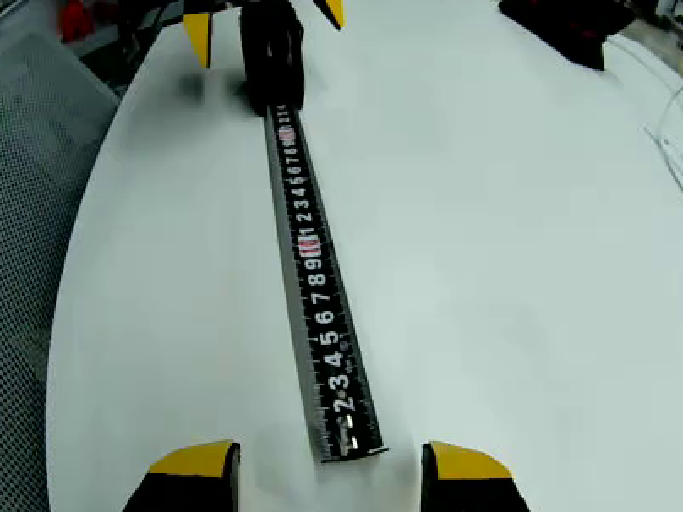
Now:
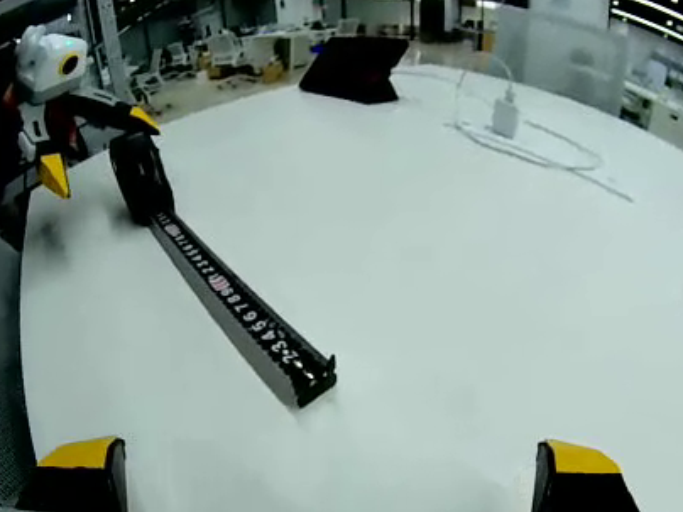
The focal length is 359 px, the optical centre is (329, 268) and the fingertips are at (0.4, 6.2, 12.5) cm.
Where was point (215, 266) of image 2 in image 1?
[315, 215]
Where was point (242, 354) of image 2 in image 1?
[293, 340]
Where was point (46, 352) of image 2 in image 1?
[99, 241]
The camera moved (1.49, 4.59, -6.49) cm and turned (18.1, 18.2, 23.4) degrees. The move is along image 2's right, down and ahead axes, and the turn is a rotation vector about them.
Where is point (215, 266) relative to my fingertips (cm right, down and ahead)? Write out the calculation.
Same point in image 1: (315, 215)
Lens distortion: small
With the camera's turn undone = (315, 215) rotated by (-18.1, -18.2, -23.4) degrees = (199, 363)
Disparity in y = 363 - 266 = 97 px
Pixels from centre = 363 - 268 = 95 px
Depth = (focal length * move down - pixels from centre * move ahead) / disparity = (359 * 4.59 - 95 * (-6.49)) / 97 = (1647.81 - (-616.55)) / 97 = 2264.36 / 97 = 23.3 cm
Right of the camera: about -7.7 cm
Down from the camera: about -0.2 cm
From the fingertips = (right, down, depth) - fingertips = (-7.7, -0.2, 23.3) - (0.4, 6.2, 12.5) = (-8.1, -6.4, 10.8) cm
If I closed now, would that point be between the fingertips? no
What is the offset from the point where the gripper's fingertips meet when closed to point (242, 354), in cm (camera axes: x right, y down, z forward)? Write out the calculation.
Same point in image 1: (293, 340)
Lens distortion: small
With the camera's turn undone = (293, 340) rotated by (-18.1, -18.2, -23.4) degrees = (225, 517)
Disparity in y = 517 - 354 = 163 px
Pixels from centre = 517 - 268 = 249 px
Depth = (focal length * move down - pixels from centre * move ahead) / disparity = (359 * 4.59 - 249 * (-6.49)) / 163 = (1647.81 - (-1616.01)) / 163 = 3263.82 / 163 = 20.0 cm
Right of the camera: about -5.1 cm
Down from the camera: about 5.0 cm
From the fingertips = (right, down, depth) - fingertips = (-5.1, 5.0, 20.0) - (0.4, 6.2, 12.5) = (-5.5, -1.2, 7.5) cm
If I closed now, would that point be between the fingertips? no
